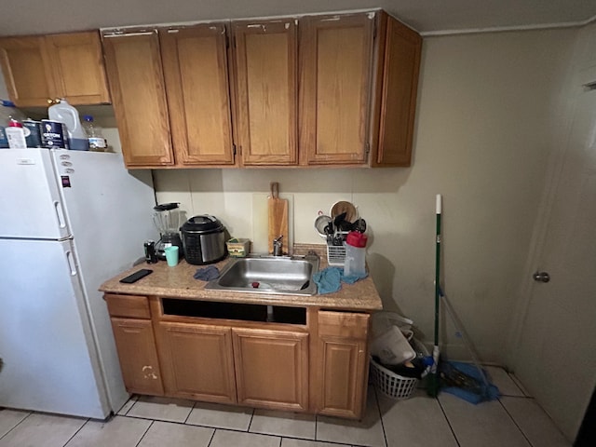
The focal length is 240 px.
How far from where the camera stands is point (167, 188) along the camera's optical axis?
6.06 feet

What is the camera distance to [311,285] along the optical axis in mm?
1356

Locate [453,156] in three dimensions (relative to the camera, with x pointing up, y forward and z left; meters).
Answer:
(0.43, 1.57, -1.01)

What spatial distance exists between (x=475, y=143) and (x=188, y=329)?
2.05m

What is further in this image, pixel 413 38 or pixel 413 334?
pixel 413 334

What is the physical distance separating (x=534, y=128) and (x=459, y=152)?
42 centimetres

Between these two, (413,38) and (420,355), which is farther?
(420,355)

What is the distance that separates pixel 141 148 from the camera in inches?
58.6

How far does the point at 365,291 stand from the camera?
1.28 metres

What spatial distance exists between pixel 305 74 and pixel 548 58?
4.59 feet

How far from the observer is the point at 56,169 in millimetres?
1167

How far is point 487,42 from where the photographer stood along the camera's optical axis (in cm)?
141

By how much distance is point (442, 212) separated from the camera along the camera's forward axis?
166 centimetres

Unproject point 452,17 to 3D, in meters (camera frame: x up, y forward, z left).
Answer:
(1.07, 1.27, -0.80)

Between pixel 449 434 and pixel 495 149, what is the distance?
1717 millimetres

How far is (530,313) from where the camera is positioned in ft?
5.37

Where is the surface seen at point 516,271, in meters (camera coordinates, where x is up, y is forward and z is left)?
(-0.33, 1.68, -1.51)

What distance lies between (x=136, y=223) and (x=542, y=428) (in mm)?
2801

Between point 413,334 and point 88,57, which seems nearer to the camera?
point 88,57

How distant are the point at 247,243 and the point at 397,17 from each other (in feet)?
5.27

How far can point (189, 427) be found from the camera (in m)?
1.42
